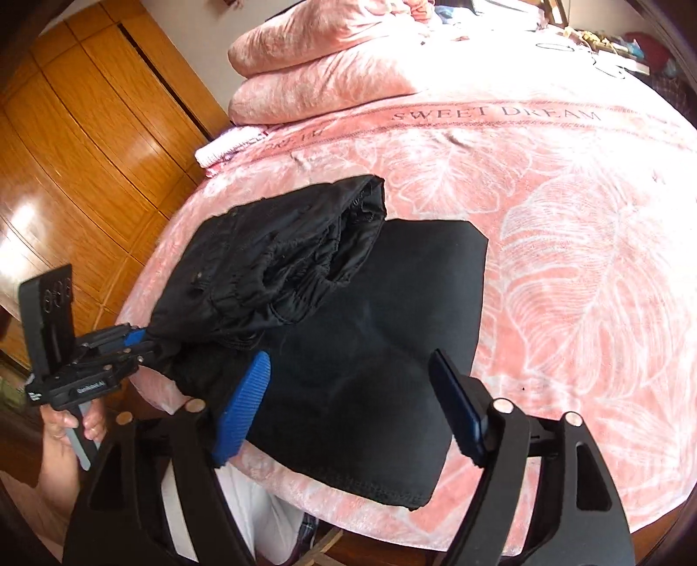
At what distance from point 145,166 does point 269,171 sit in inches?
62.89

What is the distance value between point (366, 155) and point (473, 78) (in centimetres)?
42.0

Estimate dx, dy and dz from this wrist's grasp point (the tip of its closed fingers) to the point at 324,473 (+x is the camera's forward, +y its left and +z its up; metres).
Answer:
(0.009, 0.017, -0.083)

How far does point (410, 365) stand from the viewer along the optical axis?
0.525 feet

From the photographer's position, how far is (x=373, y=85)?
1.615 feet

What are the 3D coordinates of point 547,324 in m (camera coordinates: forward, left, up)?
(0.166, -0.155, -0.030)

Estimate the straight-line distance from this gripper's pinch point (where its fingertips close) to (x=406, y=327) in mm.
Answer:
60

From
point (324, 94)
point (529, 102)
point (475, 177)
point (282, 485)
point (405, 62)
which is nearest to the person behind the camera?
point (282, 485)

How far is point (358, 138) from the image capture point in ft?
1.45

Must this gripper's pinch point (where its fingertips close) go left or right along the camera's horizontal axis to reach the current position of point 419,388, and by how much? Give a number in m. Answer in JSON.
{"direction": "right", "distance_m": 0.040}

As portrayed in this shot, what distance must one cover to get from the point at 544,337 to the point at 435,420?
0.356 feet

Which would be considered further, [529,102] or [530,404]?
[529,102]

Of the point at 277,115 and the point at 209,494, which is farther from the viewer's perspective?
the point at 277,115

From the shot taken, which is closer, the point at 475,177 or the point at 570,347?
the point at 570,347

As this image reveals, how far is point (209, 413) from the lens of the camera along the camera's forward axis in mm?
69

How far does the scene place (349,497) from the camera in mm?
153

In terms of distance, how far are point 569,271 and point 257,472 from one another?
33.4 cm

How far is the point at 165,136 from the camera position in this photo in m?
1.42

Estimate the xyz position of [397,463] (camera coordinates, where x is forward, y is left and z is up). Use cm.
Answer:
(12.9, -2.8, -10.4)

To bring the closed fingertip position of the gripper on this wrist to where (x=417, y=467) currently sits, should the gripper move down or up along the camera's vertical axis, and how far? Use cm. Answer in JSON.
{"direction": "down", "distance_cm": 7.1}

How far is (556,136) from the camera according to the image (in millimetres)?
256

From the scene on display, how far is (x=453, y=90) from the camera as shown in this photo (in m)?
0.45

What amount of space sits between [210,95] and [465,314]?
8.636 ft

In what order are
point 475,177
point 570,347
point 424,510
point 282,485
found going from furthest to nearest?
point 475,177 > point 282,485 > point 570,347 > point 424,510

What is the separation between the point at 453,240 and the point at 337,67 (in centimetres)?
58.9

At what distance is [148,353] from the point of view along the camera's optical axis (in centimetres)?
17.1

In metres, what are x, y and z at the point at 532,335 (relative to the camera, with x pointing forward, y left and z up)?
(0.168, -0.140, -0.038)
